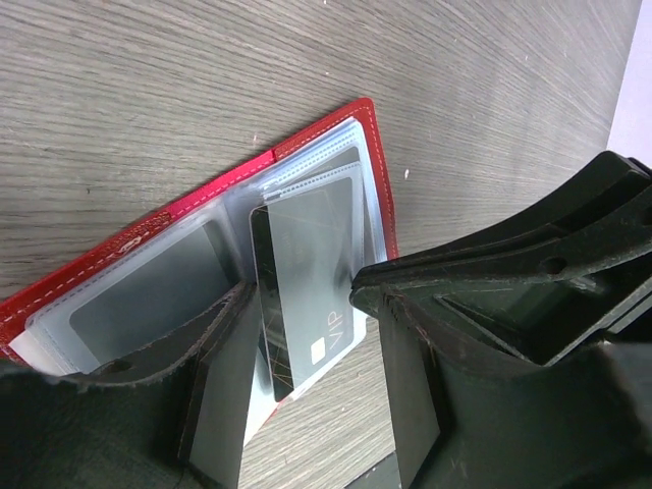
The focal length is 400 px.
### What's nearer the camera in this picture, pixel 170,408 or pixel 378,211?
pixel 170,408

### Range to pixel 25,122? Report lengths in centimeters.
approximately 9.6 cm

### Guess how far pixel 496,287 is from the lens. Report lengths in centimeters.
approximately 15.0 cm

### What depth does the camera see pixel 478,98 at? Report lengths in centimeters.
approximately 25.9 cm

### Can you tell me which is farther away, pixel 363,122 or pixel 55,238?
pixel 363,122

